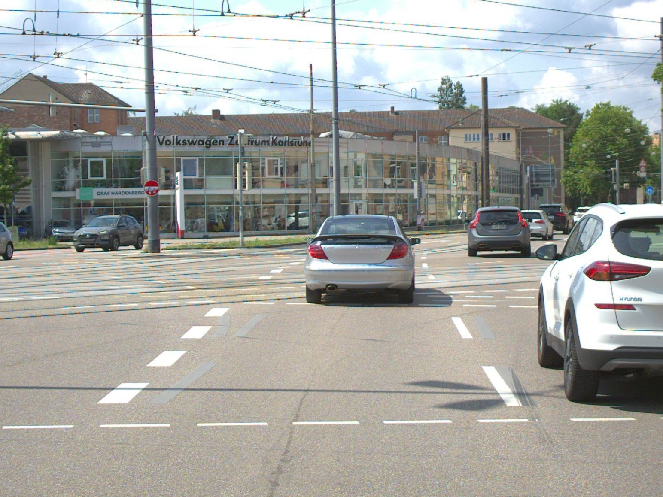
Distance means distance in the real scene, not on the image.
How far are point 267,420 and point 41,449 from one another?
2.00 meters

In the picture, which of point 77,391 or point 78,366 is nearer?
point 77,391

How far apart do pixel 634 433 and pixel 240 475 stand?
130 inches

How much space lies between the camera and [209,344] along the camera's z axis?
17.0m

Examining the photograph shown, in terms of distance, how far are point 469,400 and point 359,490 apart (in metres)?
4.15

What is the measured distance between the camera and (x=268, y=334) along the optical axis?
18.1m

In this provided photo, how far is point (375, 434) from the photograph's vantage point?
10452 mm

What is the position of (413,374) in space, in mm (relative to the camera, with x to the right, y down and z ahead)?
(790, 1205, 14210)

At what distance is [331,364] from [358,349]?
151 cm

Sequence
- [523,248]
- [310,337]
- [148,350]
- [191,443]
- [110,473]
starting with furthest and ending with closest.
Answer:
[523,248] > [310,337] > [148,350] > [191,443] > [110,473]

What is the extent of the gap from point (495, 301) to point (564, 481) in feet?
49.4

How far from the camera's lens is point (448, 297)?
24.4 m

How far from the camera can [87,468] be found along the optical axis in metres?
8.94

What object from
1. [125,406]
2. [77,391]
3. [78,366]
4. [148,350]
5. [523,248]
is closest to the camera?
[125,406]

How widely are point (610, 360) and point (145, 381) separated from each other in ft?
15.1

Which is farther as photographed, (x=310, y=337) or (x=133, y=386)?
(x=310, y=337)

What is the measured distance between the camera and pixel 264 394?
1265 centimetres

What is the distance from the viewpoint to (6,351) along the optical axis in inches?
640

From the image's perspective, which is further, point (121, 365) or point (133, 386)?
point (121, 365)

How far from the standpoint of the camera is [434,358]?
51.7ft

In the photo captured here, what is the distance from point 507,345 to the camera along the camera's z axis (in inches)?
671

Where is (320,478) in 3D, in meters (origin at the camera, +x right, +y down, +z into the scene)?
(-0.06, 1.35, 8.68)

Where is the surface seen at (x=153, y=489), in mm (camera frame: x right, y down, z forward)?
(-999, 1346, 8272)
